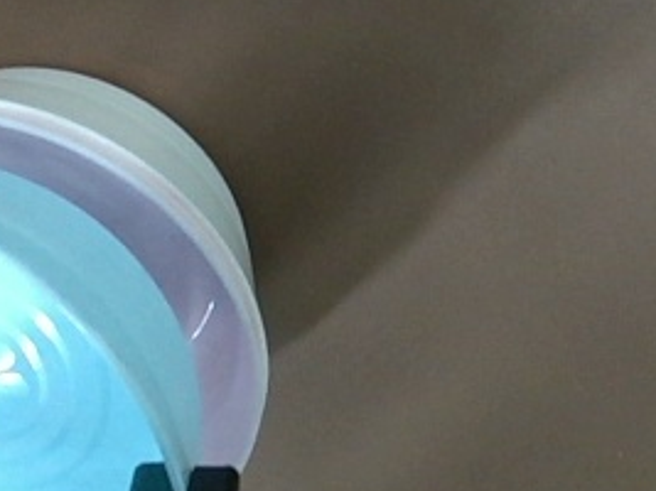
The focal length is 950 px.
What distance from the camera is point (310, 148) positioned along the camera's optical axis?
214mm

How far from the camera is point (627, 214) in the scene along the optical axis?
0.216 metres

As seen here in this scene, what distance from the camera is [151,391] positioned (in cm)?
15.1

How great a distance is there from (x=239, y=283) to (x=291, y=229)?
1.03 inches

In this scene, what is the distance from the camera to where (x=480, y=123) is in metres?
0.208

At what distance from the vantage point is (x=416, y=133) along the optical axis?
21.1cm

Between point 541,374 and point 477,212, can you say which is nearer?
point 477,212

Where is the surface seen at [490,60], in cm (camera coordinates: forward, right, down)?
(20.1, 3.4, -3.9)

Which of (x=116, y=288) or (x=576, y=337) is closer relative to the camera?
(x=116, y=288)

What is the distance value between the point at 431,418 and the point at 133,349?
0.378 ft

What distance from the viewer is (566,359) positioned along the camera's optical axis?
0.778ft

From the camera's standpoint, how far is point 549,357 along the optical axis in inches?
9.34

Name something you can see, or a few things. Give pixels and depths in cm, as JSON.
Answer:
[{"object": "white bowl", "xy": [170, 155], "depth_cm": 20.0}, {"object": "pink bowl", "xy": [224, 344], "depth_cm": 20.8}]

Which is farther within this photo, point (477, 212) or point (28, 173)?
point (477, 212)

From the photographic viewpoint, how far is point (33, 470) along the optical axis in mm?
209

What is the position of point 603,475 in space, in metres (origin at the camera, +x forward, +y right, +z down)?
(0.253, 0.069, 0.058)

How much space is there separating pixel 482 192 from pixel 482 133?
14 mm
